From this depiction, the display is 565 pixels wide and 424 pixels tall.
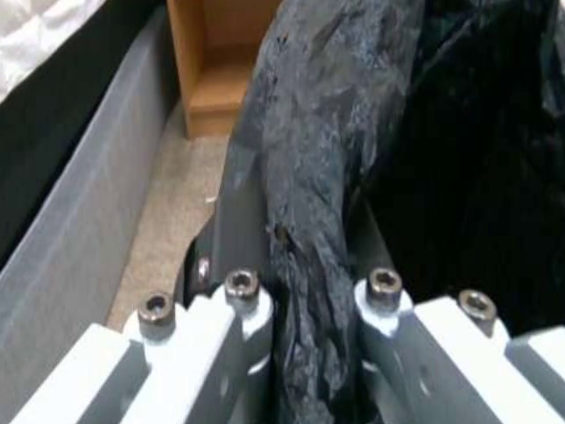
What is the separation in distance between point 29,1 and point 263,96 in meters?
0.449

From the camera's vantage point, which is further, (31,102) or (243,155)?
(31,102)

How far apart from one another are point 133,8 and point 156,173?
29.1 cm

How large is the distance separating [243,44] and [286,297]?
1.189m

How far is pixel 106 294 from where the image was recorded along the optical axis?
67.4 cm

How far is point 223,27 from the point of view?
3.974 ft

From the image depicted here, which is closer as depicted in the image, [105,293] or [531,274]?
[531,274]

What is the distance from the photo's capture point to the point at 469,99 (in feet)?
0.623

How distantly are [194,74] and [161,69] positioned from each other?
79 mm

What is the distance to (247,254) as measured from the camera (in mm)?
102

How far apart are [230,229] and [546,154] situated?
157 millimetres

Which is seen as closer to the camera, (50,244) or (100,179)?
(50,244)

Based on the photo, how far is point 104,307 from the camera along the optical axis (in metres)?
0.668

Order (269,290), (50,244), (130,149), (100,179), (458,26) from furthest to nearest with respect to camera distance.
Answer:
(130,149), (100,179), (50,244), (458,26), (269,290)

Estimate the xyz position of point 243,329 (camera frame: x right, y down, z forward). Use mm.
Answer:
(-8, 18, 89)

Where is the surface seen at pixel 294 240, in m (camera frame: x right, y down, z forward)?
(0.003, 0.005, 0.099)

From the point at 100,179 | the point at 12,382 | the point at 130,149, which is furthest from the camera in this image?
the point at 130,149

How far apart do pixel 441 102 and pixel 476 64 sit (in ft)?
0.056

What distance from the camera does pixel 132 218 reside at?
2.610 ft

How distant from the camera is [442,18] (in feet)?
0.543

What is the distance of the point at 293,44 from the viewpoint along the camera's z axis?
12.8 centimetres

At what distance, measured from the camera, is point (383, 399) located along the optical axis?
9.5cm

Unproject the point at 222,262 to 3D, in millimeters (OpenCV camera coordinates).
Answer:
(-14, 9, 100)
